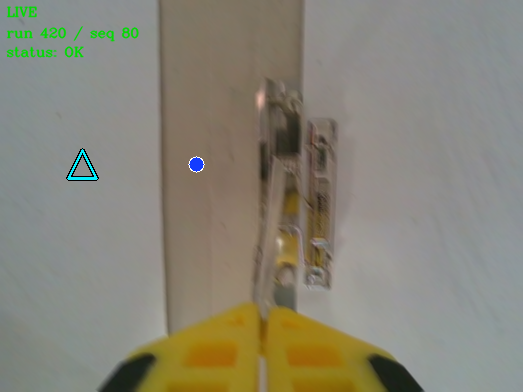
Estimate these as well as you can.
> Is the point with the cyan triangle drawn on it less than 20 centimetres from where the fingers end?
yes
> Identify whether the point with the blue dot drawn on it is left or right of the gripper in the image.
left
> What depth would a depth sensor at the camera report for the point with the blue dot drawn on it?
~13.2 centimetres
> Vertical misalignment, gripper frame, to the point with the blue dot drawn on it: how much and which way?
up 2.9 centimetres
